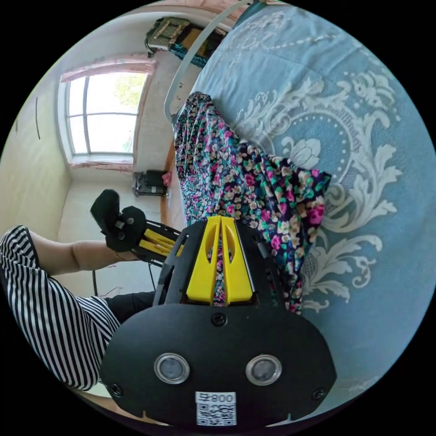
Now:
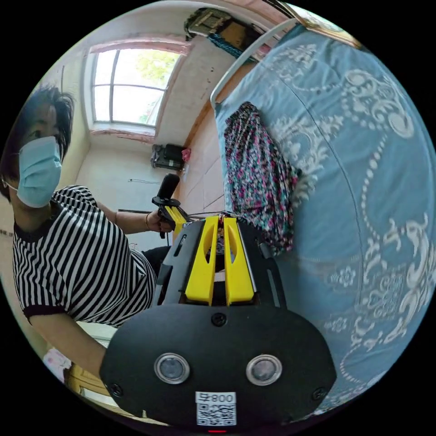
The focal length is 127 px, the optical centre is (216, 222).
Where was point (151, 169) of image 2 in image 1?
[134, 198]
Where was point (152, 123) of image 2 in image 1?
[129, 151]
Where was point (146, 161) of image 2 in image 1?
[128, 191]
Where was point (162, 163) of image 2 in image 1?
[144, 190]
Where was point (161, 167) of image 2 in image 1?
[144, 195]
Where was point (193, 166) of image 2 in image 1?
[175, 190]
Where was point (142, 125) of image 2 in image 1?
[120, 153]
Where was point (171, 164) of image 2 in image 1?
[154, 191]
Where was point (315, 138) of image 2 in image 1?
[352, 118]
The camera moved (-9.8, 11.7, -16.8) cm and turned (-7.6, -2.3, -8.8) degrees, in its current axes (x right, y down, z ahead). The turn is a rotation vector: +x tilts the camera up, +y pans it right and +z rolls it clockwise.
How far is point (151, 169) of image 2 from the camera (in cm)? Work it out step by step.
Same point in image 1: (134, 198)
Lens distortion: too large to triangulate
Depth by eye ≈ 285.6 cm
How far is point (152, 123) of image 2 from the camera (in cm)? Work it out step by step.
Same point in image 1: (129, 151)
Lens distortion: too large to triangulate
Depth by eye ≈ 212.2 cm
